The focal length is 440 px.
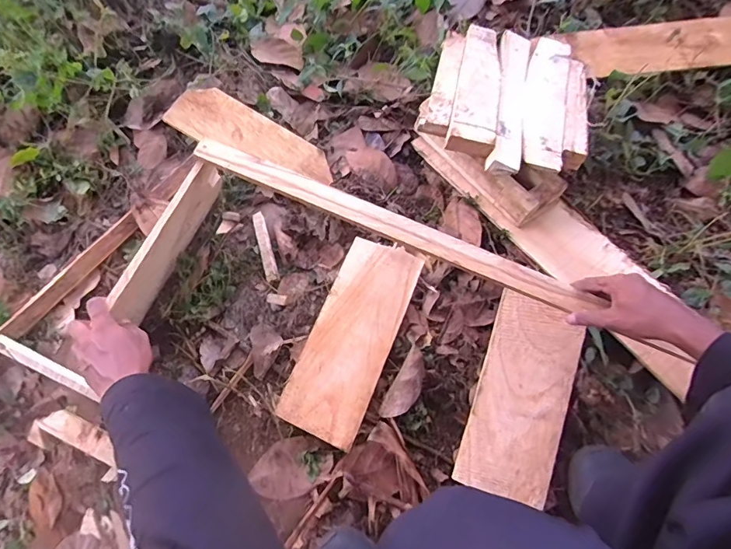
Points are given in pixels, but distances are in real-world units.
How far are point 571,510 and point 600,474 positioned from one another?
0.220 feet

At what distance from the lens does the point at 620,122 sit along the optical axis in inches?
31.40

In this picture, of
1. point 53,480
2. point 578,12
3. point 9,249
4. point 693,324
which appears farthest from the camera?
point 578,12

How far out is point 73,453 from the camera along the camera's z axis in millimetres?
596

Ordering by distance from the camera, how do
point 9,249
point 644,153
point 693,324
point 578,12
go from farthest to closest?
point 578,12 → point 644,153 → point 9,249 → point 693,324

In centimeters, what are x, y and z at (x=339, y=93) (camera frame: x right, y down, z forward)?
(-5.2, -33.9, 82.0)

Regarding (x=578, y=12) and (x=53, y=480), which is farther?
(x=578, y=12)

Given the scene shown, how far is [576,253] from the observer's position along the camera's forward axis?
0.721 meters

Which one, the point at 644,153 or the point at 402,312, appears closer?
the point at 402,312

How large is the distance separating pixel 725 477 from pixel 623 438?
419 millimetres

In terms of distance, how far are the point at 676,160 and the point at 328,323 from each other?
68.0 centimetres

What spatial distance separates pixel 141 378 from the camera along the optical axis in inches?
18.08

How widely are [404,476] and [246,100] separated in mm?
705

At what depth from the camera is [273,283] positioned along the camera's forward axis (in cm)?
68.7

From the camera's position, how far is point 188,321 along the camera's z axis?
65.5 cm

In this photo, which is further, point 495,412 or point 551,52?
point 551,52

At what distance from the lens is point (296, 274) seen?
704mm

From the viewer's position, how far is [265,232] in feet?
2.344

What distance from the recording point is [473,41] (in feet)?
2.657

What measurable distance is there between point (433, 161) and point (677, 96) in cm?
48.5

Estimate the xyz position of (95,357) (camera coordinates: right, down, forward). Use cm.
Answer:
(-31.8, 9.7, 49.0)

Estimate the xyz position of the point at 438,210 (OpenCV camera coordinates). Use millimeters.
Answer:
(122, -109, 758)

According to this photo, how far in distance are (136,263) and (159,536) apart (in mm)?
366
